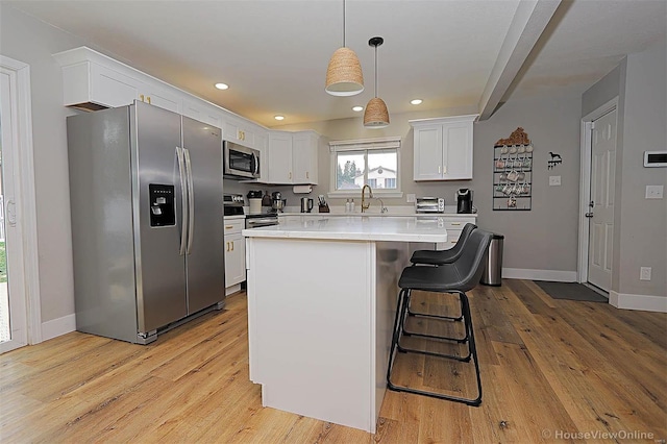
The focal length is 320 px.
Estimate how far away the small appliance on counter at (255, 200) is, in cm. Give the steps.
Opposite edges: (254, 190), (254, 214)
True span ≈ 36.4 cm
Span in the image = 214 − 190 = 24 px
Depth = focal length × true span / span in the image = 320 × 36.4 / 24 = 485.3 cm
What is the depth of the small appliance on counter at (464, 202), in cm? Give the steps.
Opposite edges: (464, 187), (465, 213)
True span ≈ 36.0 cm
Span in the image = √((465 − 464)² + (213 − 187)²) = 26 px
Depth = focal length × true span / span in the image = 320 × 36.0 / 26 = 443.1 cm
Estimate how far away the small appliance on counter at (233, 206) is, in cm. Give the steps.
Opposite edges: (233, 193), (233, 215)
True span ≈ 28.6 cm
Span in the image = 215 − 193 = 22 px
Depth = focal length × true span / span in the image = 320 × 28.6 / 22 = 416.0 cm
